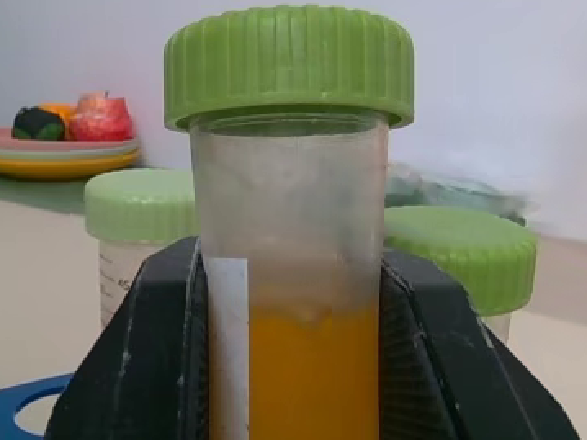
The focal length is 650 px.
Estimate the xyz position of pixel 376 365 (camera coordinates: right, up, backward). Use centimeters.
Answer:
(1.1, -1.9, -8.5)

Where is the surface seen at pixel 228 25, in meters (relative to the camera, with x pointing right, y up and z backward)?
(-0.007, 0.022, -0.073)

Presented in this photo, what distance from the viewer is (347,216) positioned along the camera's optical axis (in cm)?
8.1

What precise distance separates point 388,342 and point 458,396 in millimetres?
18

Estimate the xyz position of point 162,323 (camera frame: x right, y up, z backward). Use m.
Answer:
(-0.014, -0.011, -0.070)

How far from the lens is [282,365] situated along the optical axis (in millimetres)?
78

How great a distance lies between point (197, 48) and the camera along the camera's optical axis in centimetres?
7.5

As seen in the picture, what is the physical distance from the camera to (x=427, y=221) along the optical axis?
0.13 m

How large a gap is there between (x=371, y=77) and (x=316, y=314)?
29 mm

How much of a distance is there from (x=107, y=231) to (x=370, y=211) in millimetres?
78

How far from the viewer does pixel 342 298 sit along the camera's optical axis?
0.263 feet

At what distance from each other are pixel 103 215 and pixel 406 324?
3.39 inches

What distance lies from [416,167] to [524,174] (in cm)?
9.9

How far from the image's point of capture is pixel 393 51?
0.08 meters

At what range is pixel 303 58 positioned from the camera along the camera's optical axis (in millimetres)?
73

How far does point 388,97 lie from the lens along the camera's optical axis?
0.260 feet

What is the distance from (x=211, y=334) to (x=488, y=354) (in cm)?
3.2

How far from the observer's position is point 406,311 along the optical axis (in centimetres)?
7.7
